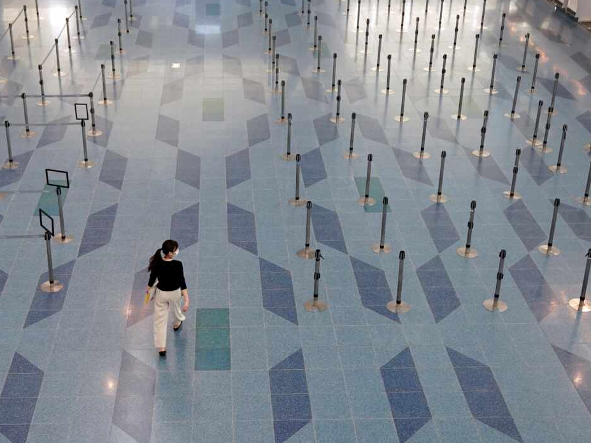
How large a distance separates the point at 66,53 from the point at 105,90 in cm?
282

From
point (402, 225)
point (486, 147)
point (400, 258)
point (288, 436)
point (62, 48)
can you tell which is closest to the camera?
point (288, 436)

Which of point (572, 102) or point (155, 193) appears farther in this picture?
point (572, 102)

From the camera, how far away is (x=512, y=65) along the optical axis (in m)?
16.3

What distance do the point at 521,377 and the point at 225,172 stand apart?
17.8 ft

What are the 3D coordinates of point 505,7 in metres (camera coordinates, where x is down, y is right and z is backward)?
(-5.22, 5.11, -20.42)

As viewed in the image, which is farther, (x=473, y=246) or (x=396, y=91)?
(x=396, y=91)

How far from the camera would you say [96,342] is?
27.1 feet

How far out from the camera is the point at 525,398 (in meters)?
7.75

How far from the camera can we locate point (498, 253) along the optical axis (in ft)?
32.5

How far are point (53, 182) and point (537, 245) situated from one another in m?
6.16

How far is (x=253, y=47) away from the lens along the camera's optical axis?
1721cm

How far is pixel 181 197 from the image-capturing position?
11.1 meters

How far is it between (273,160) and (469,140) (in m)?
3.11

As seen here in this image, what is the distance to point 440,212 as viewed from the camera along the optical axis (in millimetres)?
10905

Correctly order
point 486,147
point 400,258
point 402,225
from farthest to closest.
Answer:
point 486,147 → point 402,225 → point 400,258

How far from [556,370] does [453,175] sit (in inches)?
171

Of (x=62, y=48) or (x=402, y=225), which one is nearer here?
(x=402, y=225)

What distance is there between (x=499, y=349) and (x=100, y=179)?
6.02 m

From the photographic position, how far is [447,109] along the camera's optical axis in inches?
557

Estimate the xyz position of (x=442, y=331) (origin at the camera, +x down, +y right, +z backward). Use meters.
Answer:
(1.14, 1.52, -8.63)

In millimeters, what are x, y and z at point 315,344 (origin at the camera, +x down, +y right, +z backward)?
(1250, 200, -8377)

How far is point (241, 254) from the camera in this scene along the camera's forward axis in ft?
32.4
